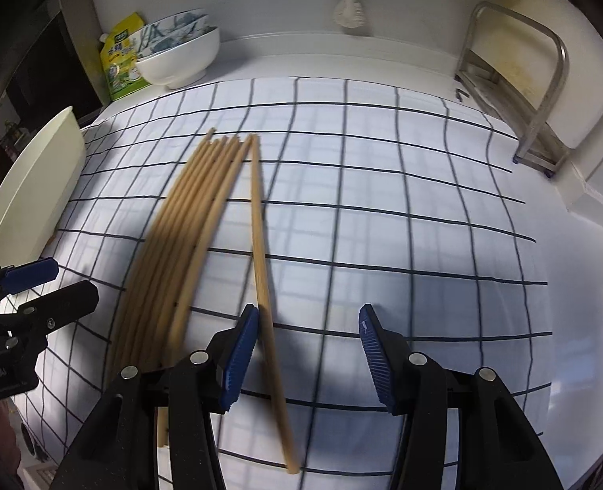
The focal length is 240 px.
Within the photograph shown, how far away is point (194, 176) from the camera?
0.17 metres

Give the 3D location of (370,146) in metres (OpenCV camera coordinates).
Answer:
(0.055, -0.081, 0.182)

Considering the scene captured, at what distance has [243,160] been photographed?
183mm

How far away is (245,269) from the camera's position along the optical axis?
13.9 centimetres

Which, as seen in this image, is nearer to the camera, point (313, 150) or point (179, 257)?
point (179, 257)

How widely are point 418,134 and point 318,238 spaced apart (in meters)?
0.14

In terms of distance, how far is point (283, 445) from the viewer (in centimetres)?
9.1

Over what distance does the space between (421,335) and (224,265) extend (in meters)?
0.12

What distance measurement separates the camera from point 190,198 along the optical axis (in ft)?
0.54

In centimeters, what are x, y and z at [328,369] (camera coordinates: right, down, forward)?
(1.4, 6.3, 11.1)

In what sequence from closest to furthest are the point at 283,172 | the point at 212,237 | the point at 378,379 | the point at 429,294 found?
the point at 378,379
the point at 429,294
the point at 212,237
the point at 283,172

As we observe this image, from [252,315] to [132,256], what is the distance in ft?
0.37

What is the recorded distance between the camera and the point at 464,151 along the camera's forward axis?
17.7cm

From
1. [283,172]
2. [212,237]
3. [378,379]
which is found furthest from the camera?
[283,172]

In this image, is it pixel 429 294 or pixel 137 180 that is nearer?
pixel 429 294

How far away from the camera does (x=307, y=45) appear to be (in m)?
0.29

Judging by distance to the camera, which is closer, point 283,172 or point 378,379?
point 378,379

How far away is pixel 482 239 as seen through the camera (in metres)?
0.14

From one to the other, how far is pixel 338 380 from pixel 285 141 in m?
0.18

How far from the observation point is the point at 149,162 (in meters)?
0.20

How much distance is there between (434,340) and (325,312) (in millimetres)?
63

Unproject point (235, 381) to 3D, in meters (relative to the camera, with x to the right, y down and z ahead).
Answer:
(-0.024, 0.048, 0.074)

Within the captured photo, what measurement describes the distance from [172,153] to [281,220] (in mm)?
138
